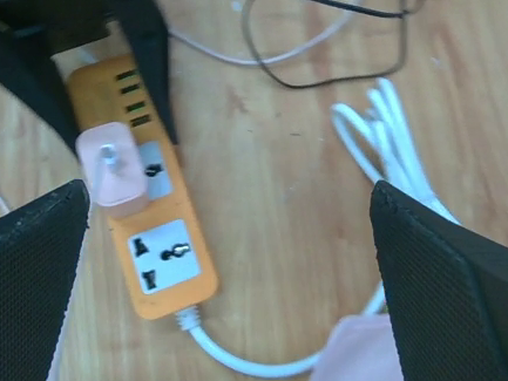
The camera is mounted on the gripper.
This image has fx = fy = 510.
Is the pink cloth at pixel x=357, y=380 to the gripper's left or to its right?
Right.

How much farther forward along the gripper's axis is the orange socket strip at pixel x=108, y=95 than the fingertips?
About 13.4 cm.

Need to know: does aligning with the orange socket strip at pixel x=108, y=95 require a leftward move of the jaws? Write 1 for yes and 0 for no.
1

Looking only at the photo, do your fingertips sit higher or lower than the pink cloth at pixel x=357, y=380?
Higher.

